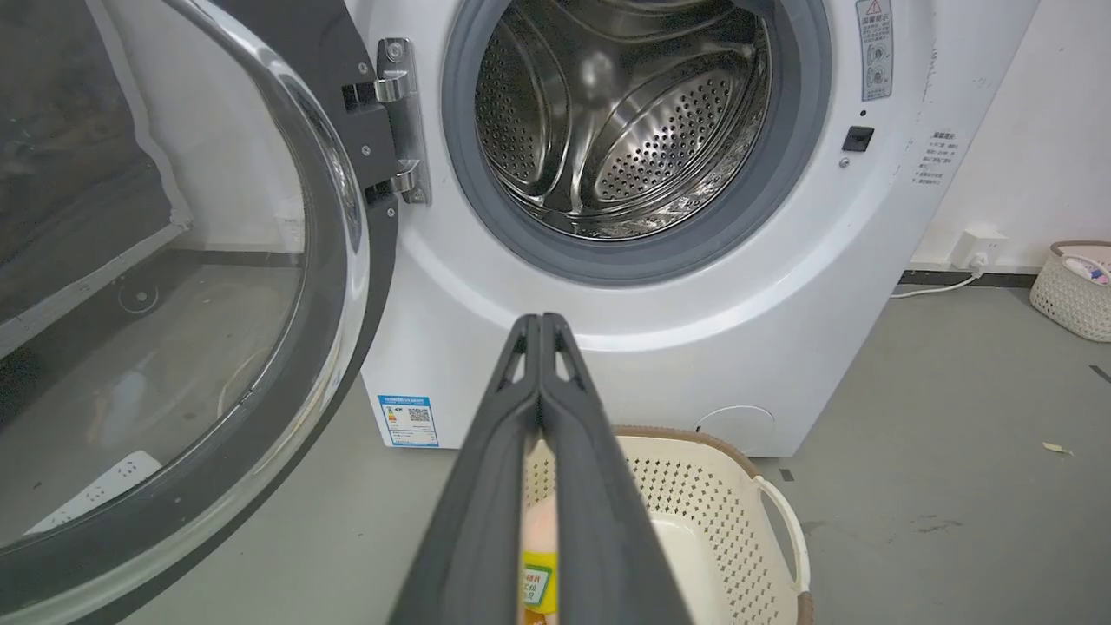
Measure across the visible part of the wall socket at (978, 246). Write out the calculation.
True span ≈ 11.6 cm
Opposite edges: (968, 269), (989, 226)
Span in the image = sqrt((989 - 968)^2 + (269 - 226)^2) = 48 px
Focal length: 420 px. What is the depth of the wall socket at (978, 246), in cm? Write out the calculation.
Depth = focal length * true span / span in the image = 420 * 11.6 / 48 = 101.5 cm
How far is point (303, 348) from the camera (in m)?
0.302
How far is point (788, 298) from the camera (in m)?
0.453
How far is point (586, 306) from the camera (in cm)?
49.0
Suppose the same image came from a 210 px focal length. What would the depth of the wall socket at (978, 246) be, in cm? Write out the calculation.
Depth = focal length * true span / span in the image = 210 * 11.6 / 48 = 50.8 cm
